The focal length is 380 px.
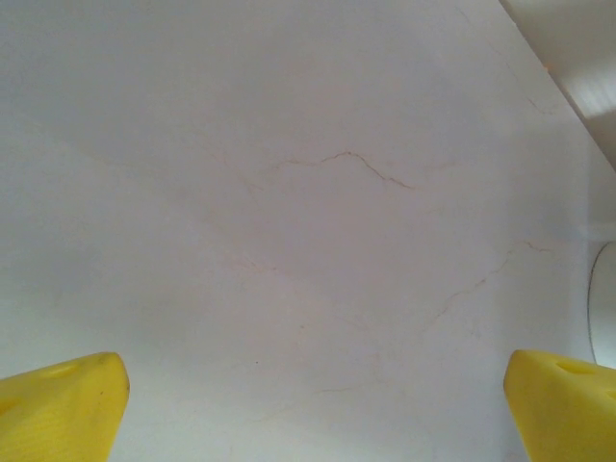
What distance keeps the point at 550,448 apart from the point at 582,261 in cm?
49.8

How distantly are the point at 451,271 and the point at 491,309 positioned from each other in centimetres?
6.8

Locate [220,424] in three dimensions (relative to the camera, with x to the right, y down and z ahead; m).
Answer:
(-0.049, 0.108, 0.208)

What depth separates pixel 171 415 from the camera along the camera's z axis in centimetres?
19.5

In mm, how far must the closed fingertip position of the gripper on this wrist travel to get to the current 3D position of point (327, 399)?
173

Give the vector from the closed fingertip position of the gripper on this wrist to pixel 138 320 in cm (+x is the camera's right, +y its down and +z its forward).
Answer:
(-8.8, 1.0, 9.7)

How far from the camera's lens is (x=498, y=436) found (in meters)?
0.34

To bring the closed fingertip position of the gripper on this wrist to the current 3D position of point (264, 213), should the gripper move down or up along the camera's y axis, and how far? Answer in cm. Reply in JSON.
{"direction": "up", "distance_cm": 4.6}

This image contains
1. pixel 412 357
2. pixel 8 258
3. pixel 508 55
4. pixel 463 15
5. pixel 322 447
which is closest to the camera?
pixel 8 258

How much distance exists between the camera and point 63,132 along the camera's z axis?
0.18 meters

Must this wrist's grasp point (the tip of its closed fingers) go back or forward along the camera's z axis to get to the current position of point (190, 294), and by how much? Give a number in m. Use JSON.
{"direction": "forward", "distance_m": 0.112}

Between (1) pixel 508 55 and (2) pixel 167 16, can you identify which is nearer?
(2) pixel 167 16

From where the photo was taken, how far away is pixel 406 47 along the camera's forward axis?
325 millimetres

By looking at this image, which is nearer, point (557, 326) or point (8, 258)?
point (8, 258)

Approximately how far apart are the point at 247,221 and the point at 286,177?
0.134 ft

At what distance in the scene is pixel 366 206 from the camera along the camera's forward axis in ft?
0.92

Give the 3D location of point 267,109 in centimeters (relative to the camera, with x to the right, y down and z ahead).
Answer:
(-2.7, -7.8, 24.3)

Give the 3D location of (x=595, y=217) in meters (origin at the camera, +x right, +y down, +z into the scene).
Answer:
(0.390, -0.018, 0.509)

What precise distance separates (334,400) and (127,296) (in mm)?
148

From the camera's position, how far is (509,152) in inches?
15.84

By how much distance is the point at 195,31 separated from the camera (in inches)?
8.72

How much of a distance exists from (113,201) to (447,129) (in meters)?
0.28

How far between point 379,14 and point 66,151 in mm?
259

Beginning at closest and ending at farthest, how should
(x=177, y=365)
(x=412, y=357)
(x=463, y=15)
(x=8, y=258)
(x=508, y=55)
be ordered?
1. (x=8, y=258)
2. (x=177, y=365)
3. (x=412, y=357)
4. (x=463, y=15)
5. (x=508, y=55)

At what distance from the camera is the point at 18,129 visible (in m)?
0.17

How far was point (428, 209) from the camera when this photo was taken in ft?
1.05

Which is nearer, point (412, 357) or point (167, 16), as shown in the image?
point (167, 16)
